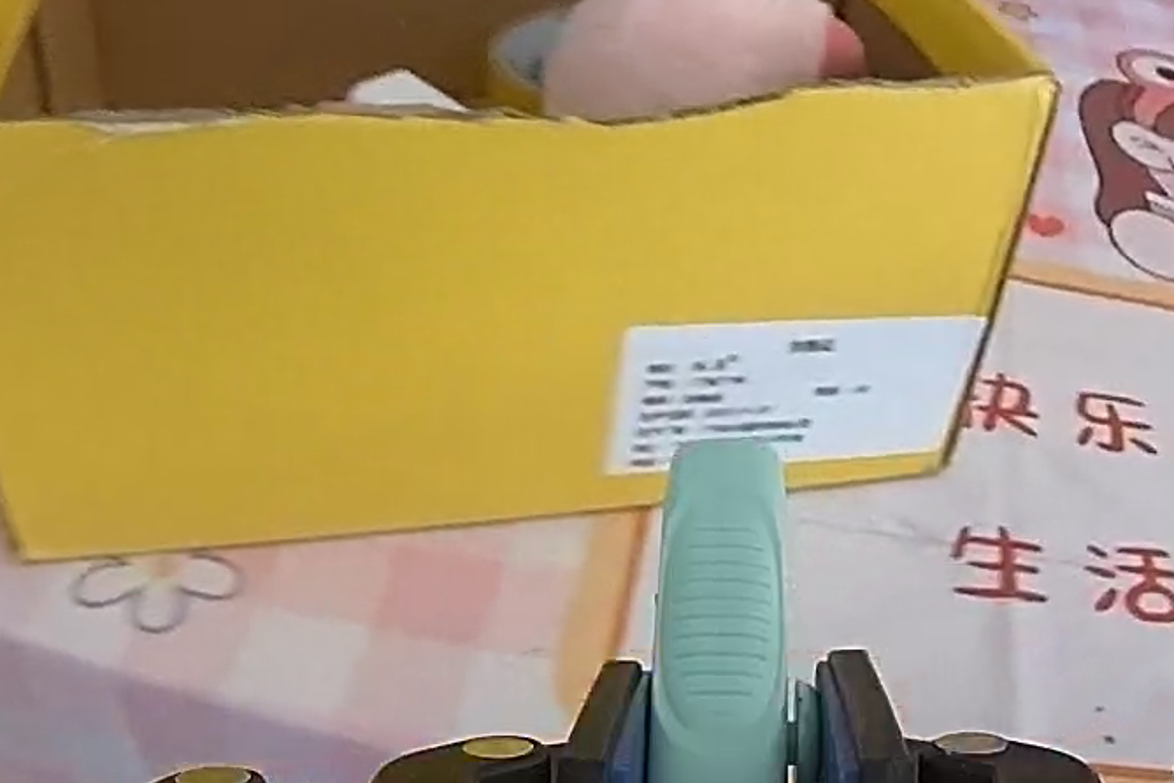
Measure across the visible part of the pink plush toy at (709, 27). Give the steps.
Physical span ≈ 7.2 cm
Endpoints: (550, 52), (831, 8)
Span in the image = √((831 - 550)² + (52 - 8)²) = 284 px
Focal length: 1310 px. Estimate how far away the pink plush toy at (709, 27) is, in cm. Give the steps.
Depth = focal length · physical span / span in the image = 1310 · 7.2 / 284 = 33.2 cm
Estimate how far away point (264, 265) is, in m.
0.240
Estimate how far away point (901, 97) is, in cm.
25.9
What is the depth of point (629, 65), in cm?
31.3
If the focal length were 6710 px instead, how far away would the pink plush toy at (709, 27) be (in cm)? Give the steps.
Depth = focal length · physical span / span in the image = 6710 · 7.2 / 284 = 170.1 cm
